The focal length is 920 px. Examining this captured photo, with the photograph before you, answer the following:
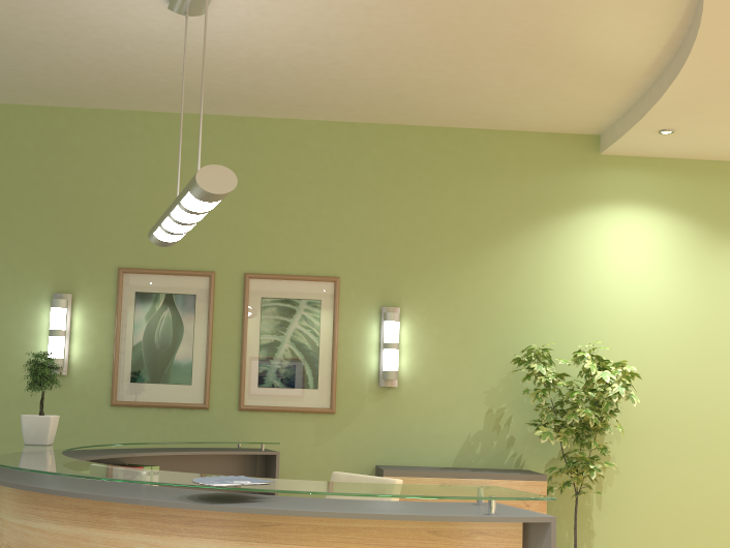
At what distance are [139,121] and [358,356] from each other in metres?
2.36

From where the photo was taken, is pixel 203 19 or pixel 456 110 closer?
pixel 203 19

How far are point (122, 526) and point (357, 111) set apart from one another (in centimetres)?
421

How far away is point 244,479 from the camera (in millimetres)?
3143

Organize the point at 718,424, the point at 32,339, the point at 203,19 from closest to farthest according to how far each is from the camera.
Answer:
1. the point at 203,19
2. the point at 32,339
3. the point at 718,424

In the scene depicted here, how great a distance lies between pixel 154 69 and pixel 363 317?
2.26m

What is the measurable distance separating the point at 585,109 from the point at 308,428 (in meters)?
2.97

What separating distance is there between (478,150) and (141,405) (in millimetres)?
3117

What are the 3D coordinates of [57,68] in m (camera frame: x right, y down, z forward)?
(-1.99, -1.33, 5.93)

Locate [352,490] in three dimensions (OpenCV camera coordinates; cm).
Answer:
(-4, 69, 289)

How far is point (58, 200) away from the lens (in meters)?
6.60

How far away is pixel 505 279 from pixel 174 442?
275 cm

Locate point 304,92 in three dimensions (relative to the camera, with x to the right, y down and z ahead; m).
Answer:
(-0.41, -1.23, 6.28)

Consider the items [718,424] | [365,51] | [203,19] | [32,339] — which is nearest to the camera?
[203,19]

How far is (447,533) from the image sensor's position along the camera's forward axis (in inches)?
113

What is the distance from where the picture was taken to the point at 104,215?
6620 mm

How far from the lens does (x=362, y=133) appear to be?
6.90 metres

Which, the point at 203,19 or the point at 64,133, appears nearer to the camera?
the point at 203,19

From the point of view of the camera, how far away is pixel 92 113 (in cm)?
671

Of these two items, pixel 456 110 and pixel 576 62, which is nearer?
pixel 576 62

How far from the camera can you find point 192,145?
676 cm

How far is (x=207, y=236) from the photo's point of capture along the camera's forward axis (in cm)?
668

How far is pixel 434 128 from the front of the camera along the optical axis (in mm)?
6963
